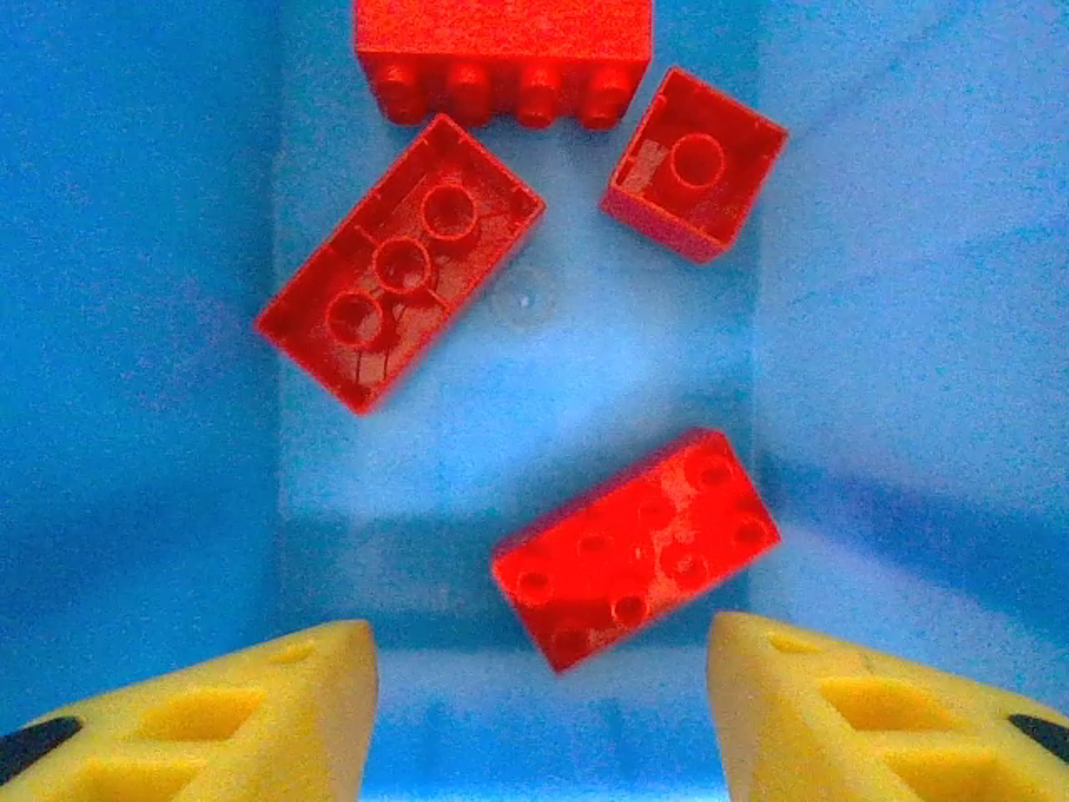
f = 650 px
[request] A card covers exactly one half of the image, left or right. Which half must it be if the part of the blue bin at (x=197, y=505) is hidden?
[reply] Left
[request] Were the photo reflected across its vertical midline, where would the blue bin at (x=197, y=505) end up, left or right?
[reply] Right
